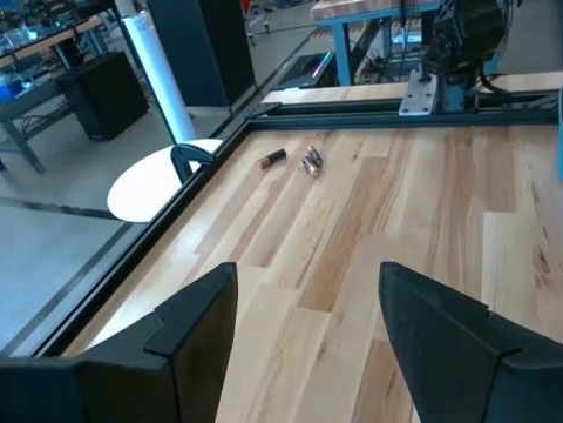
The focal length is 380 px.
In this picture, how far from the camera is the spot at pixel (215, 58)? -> Roughly 3.07 m.
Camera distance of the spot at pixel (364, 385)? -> Roughly 0.31 m.
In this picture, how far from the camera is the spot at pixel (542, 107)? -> Roughly 0.55 m.
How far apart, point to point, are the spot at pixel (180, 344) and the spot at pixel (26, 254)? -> Roughly 2.75 m.
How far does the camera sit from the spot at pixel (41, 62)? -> Roughly 3.50 m.
